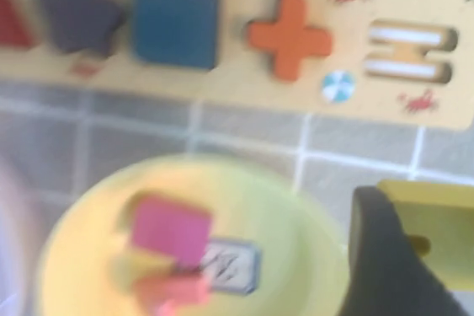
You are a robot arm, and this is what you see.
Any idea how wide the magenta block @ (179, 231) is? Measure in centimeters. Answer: 3.3
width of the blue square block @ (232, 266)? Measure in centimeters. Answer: 2.7
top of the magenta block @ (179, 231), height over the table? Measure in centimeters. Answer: 1.6
